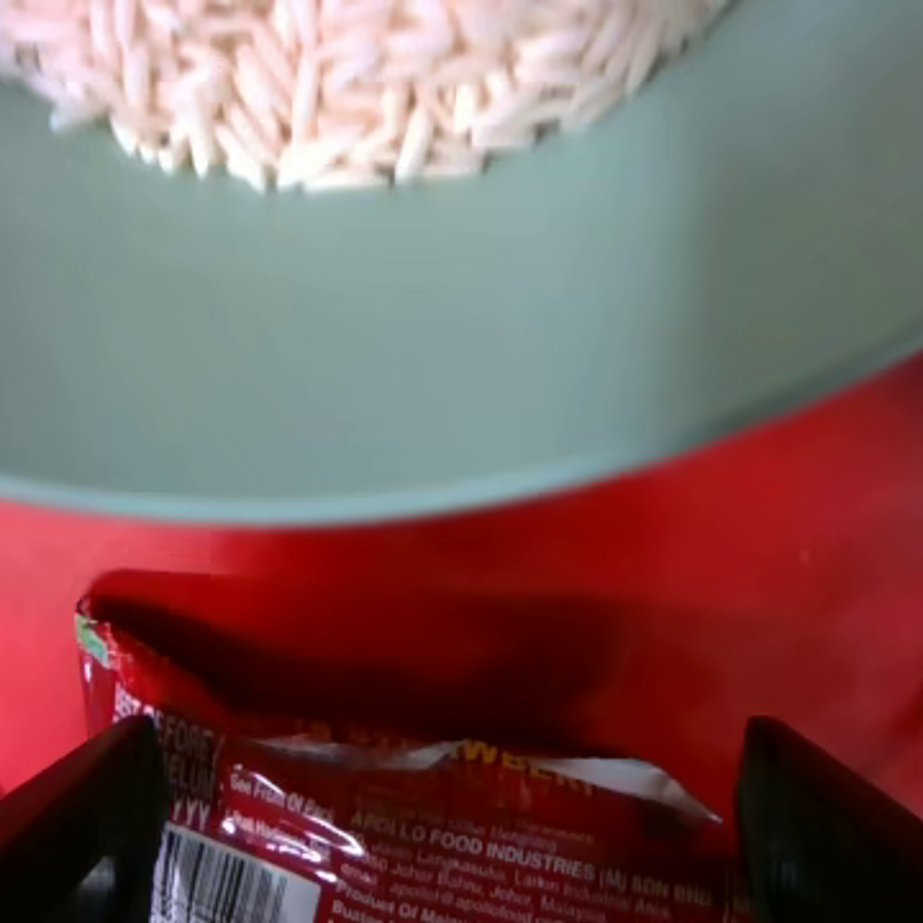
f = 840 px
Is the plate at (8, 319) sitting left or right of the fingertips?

left

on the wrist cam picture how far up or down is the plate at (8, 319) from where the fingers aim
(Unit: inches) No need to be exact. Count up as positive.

+2

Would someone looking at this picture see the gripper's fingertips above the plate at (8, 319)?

no

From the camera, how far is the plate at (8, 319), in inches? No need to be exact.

2

